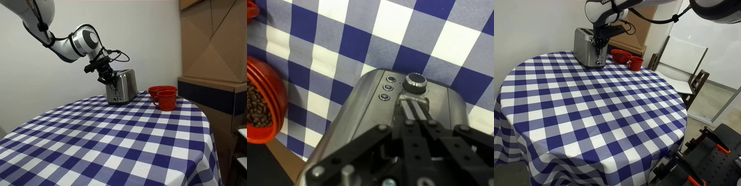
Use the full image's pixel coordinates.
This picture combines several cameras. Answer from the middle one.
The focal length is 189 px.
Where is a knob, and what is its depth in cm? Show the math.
Location: (414, 83)
Opposite edges: (404, 79), (426, 87)
Size in the image = sqrt((426 - 404)^2 + (87 - 79)^2) = 23 px
True size: about 2.5 cm
Distance from the camera = focal length * true size / size in the image = 189 * 2.5 / 23 = 20.5 cm
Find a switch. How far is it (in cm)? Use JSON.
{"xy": [415, 97], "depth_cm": 19.8}
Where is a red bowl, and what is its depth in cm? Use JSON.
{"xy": [276, 90], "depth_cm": 27.8}
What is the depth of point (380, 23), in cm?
24.2
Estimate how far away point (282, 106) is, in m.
0.290
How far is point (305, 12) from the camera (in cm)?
26.4
